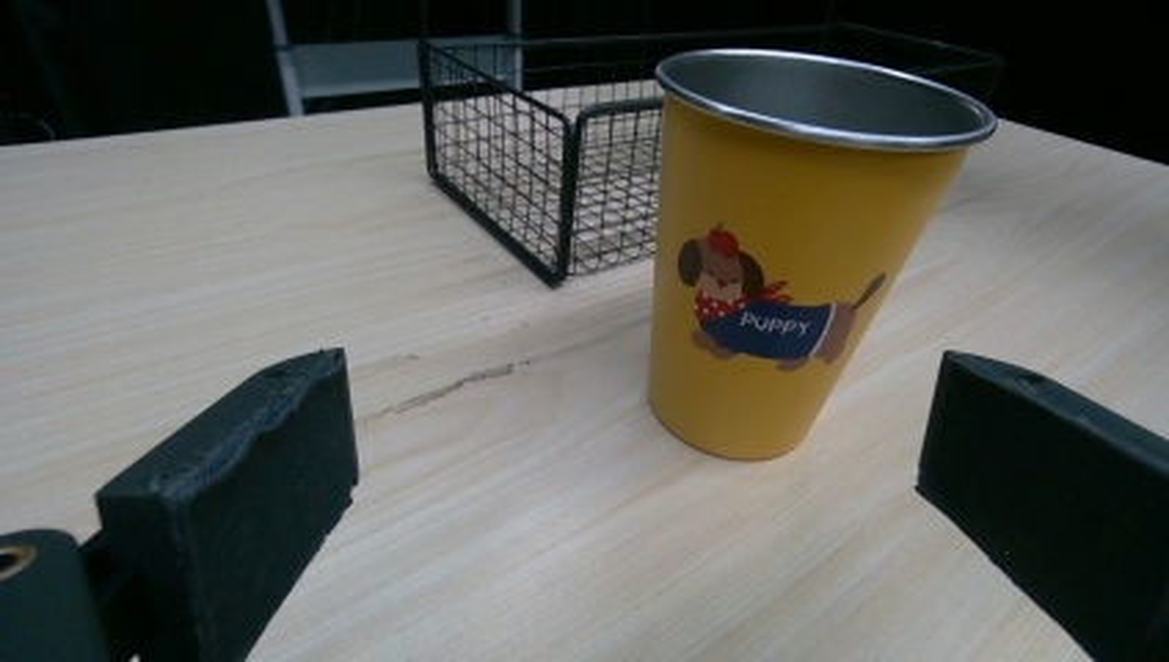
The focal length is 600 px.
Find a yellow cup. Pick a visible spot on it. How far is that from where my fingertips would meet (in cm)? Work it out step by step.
Where the fingertips would meet: pixel (635, 371), depth: about 11.4 cm
Yellow cup: pixel (817, 144), depth: about 12.7 cm
Ahead = object depth - fingertip depth = 12.7 - 11.4 = 1.3 cm
Right of the fingertips: about 4.0 cm
Down from the fingertips: about -4.7 cm
Total distance = sqrt(ahead^2 + right^2 + down^2) = sqrt(1.3^2 + 4.0^2 + (-4.7)^2) = 6.3 cm
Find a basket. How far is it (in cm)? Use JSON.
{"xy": [541, 108], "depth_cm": 24.1}
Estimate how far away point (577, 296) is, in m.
0.275
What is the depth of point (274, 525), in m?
0.068
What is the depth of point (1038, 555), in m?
0.071
